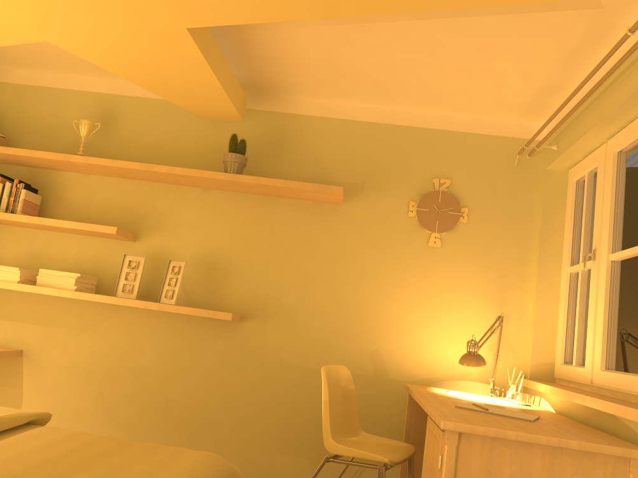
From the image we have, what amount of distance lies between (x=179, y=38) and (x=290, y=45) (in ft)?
2.15

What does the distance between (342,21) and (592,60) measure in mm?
1219

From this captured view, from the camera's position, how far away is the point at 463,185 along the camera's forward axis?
3483 millimetres

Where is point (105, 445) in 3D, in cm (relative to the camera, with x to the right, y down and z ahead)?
(-79, 77, 208)

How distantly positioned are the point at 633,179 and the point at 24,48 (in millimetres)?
3506

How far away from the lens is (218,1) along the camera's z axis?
86.1 inches

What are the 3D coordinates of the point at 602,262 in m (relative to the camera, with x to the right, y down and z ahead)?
(1.38, 0.11, 2.73)

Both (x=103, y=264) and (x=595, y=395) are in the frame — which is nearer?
(x=595, y=395)

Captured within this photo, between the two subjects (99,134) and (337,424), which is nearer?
(337,424)

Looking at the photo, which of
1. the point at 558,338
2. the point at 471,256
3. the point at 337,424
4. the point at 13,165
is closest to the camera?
the point at 337,424

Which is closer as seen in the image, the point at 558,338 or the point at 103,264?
the point at 558,338

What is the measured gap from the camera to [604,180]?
2.85 meters

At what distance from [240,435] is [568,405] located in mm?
1818

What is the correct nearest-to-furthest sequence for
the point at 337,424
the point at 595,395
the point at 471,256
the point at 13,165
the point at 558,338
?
1. the point at 595,395
2. the point at 337,424
3. the point at 558,338
4. the point at 471,256
5. the point at 13,165

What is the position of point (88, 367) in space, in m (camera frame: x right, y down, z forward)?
(-1.42, 0.79, 3.44)

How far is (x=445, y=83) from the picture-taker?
3.14 meters

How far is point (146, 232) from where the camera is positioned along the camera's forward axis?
140 inches

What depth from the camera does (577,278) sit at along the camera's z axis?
3.09m

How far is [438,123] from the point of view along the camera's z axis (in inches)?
140

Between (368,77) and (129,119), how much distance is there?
1613mm

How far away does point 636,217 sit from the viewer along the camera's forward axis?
250 centimetres

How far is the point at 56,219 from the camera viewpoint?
11.9 feet

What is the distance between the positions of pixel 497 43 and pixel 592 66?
1.66 feet
